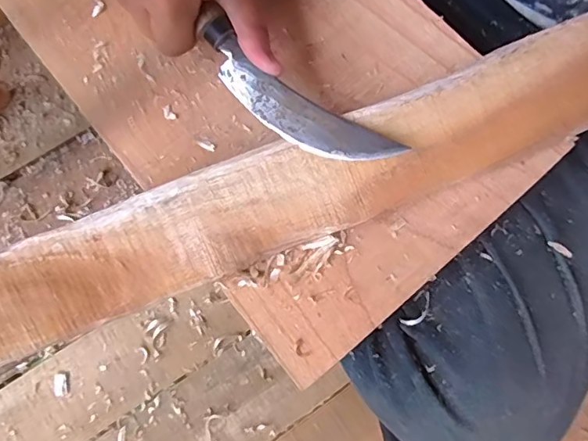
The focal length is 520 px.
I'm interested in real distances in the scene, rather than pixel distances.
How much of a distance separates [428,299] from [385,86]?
128mm

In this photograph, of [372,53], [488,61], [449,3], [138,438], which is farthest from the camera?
[138,438]

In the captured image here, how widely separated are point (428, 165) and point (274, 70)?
0.097 meters

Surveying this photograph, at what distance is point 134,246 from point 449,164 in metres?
0.175

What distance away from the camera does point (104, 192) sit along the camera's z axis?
52.9 cm

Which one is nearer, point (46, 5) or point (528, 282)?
point (528, 282)

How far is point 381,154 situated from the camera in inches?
10.54

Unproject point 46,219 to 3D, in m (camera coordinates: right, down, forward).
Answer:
(-0.249, -0.002, 0.524)

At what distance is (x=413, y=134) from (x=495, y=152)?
0.046 meters

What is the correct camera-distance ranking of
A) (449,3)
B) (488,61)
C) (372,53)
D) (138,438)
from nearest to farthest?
(488,61), (372,53), (449,3), (138,438)

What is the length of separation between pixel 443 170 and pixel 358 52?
0.091 m

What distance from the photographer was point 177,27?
268 millimetres

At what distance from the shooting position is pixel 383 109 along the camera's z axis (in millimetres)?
274

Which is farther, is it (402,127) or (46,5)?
(46,5)

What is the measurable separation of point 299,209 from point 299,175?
1.9 centimetres

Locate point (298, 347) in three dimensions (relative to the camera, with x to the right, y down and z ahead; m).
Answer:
(0.003, 0.068, 0.286)

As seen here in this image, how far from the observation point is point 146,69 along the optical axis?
319mm

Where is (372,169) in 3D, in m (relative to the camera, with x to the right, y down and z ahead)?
(0.042, -0.028, 0.278)

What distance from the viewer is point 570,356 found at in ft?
0.934

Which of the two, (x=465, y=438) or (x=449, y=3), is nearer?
(x=465, y=438)

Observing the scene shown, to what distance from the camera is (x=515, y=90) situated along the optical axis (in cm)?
27.5

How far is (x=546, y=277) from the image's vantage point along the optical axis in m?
0.300

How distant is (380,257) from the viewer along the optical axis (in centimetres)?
29.1
